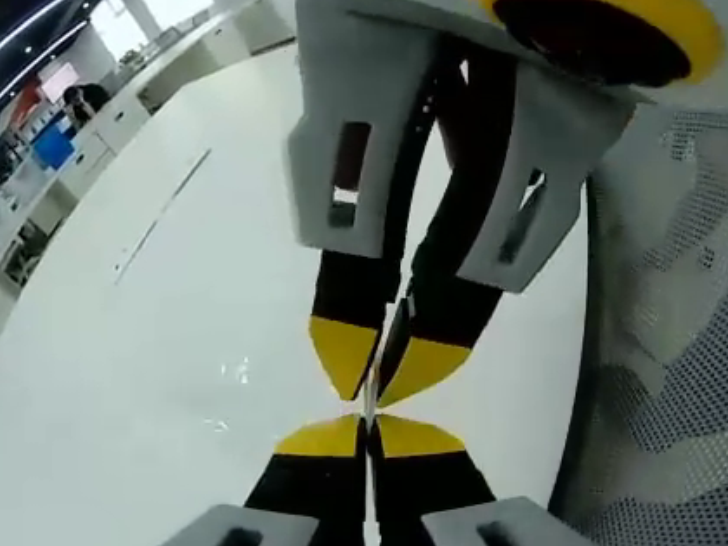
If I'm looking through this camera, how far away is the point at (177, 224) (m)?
About 0.488 m from the camera.

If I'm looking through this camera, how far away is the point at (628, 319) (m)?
About 0.198 m from the camera.

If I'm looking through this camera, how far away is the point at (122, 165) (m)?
About 0.816 m from the camera.

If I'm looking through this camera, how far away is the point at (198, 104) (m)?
About 0.825 m from the camera.

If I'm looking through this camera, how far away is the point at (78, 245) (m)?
About 0.642 m from the camera.

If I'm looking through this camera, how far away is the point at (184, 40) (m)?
About 2.594 m from the camera.

